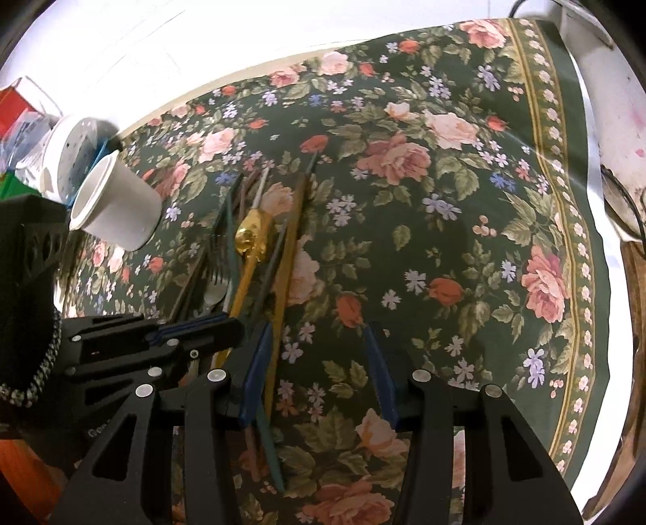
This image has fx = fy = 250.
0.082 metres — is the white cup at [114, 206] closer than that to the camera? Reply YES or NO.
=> NO
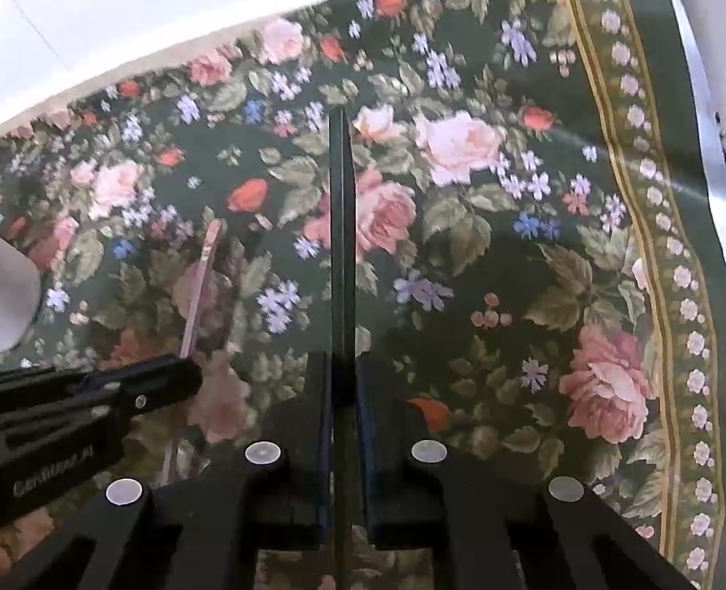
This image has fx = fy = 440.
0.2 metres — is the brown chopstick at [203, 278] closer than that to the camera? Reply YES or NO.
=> NO
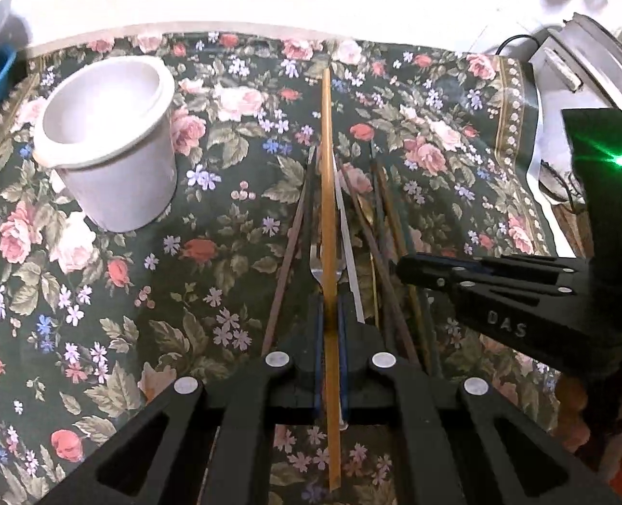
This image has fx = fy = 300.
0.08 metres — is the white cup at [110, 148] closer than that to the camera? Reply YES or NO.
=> NO
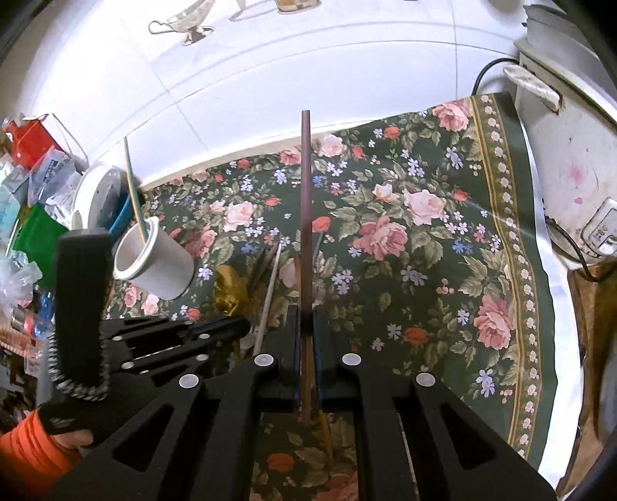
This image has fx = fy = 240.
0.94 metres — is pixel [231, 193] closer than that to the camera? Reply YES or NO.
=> YES
